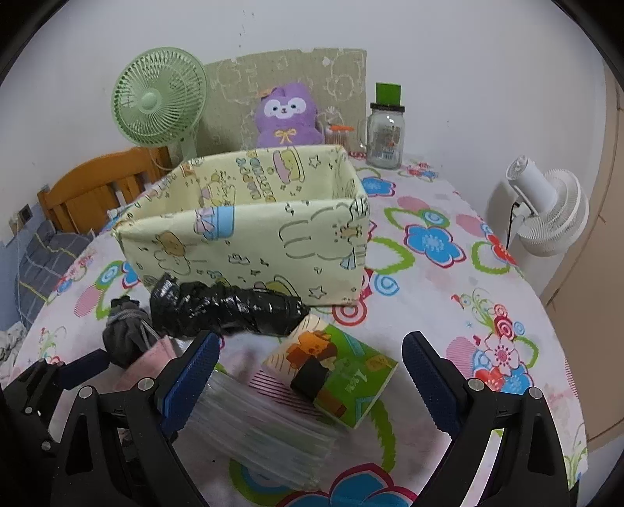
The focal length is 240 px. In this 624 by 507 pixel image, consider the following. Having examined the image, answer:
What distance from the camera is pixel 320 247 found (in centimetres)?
15.4

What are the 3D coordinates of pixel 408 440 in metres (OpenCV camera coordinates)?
(0.063, 0.112, 0.116)

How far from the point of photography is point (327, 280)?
0.569ft

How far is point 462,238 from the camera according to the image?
0.893ft

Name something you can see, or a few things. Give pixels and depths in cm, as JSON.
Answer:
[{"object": "green cartoon tissue pack", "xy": [343, 374], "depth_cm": 13.2}, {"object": "bench", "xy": [449, 296], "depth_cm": 20.2}, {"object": "yellow cartoon-print box", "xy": [250, 242], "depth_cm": 14.9}, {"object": "green lid", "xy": [388, 94], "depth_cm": 35.9}, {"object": "black plastic-wrapped roll", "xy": [230, 308], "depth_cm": 15.2}]

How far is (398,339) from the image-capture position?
0.572 ft

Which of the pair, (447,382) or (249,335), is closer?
(447,382)

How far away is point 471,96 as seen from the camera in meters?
0.409

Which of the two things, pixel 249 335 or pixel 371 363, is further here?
pixel 249 335

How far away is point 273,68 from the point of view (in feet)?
1.401

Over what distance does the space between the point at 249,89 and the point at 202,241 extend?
535mm

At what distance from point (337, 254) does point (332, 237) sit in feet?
0.048

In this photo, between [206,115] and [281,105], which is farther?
[206,115]

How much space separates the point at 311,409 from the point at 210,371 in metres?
0.078

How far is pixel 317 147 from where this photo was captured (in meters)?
0.249

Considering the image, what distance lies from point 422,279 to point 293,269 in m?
0.135

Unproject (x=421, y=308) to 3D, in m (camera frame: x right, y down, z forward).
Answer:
(0.099, 0.036, 0.195)

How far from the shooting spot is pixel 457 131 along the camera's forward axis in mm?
485
